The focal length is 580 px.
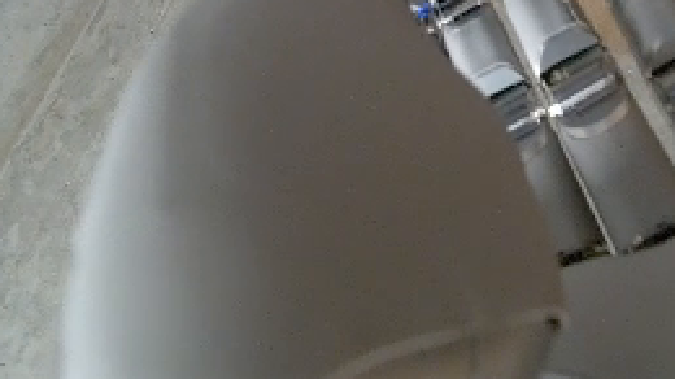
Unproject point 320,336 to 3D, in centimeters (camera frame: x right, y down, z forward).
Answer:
(-0.1, 1.0, 4.8)

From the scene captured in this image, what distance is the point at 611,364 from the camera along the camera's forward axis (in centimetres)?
5.6

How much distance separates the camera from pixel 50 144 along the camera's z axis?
3.575 feet

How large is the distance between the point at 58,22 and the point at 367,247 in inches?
46.77

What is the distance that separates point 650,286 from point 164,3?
3.652 ft

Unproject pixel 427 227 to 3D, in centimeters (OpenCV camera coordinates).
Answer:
(0.9, 0.3, 5.5)

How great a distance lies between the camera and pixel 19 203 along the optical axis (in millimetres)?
1086

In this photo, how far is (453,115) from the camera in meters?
0.06

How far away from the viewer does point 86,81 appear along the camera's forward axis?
109.2cm

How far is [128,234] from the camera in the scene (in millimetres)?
53

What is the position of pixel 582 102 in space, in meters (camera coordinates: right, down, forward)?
(0.050, -0.016, 0.110)

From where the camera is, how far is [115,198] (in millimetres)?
56

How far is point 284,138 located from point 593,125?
7.5cm

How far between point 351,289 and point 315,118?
0.01 m

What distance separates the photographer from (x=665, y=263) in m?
0.06

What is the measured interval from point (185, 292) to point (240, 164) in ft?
0.03

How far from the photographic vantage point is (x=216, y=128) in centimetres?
5.4
